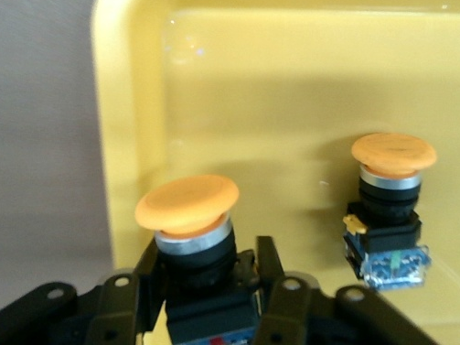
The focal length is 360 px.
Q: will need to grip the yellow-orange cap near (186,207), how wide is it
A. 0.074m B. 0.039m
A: B.
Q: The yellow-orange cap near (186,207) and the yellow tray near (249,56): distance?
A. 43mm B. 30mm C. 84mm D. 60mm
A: C.
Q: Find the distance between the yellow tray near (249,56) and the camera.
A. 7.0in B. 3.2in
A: A.
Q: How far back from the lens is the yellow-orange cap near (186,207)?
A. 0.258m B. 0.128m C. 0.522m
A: B.
